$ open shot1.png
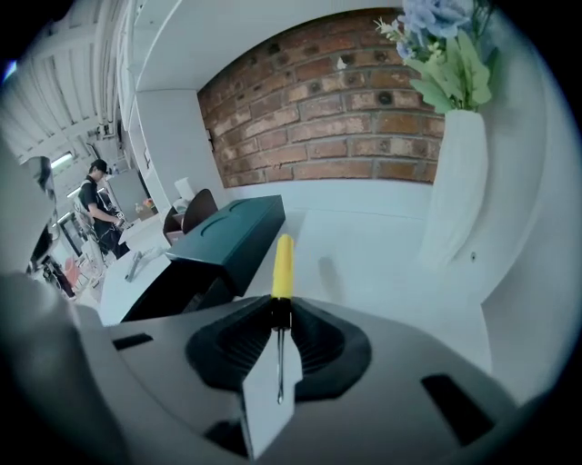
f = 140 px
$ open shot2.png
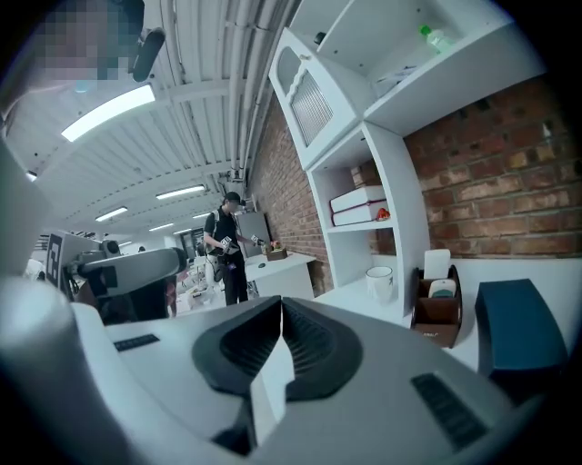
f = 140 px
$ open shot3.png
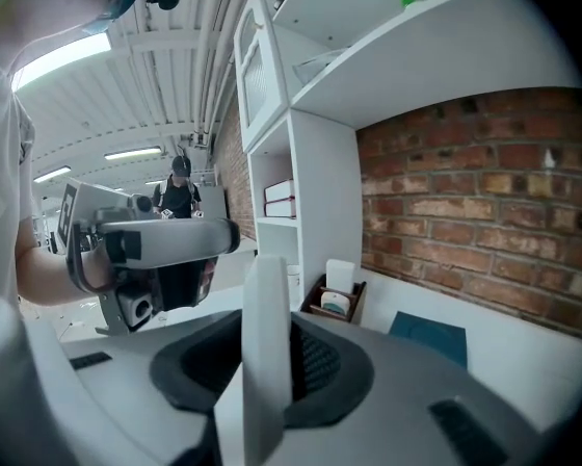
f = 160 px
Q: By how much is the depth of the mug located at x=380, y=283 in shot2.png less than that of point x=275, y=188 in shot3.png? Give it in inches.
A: 6.6 inches.
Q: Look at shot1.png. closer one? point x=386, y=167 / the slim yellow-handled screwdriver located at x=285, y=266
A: The slim yellow-handled screwdriver located at x=285, y=266.
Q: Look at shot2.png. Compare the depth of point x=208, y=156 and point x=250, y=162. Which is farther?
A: Point x=250, y=162.
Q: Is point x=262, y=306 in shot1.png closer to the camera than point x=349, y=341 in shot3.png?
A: Nope.
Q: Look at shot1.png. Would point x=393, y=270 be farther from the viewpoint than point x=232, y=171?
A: Nope.
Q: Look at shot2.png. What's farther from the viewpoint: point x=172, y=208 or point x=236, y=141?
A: Point x=172, y=208.
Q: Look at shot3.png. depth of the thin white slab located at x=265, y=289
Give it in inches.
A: 3.8 inches.
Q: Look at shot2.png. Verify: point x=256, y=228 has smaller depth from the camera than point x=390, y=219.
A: Nope.
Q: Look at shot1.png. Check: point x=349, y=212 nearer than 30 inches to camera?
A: Yep.
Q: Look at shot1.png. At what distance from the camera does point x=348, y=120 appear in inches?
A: 10.9 inches.
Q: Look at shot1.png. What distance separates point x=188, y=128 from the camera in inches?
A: 14.0 inches.
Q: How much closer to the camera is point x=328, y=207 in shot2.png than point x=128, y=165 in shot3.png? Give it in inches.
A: 77.8 inches.
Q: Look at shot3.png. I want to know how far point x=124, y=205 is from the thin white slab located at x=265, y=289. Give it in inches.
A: 6.4 inches.
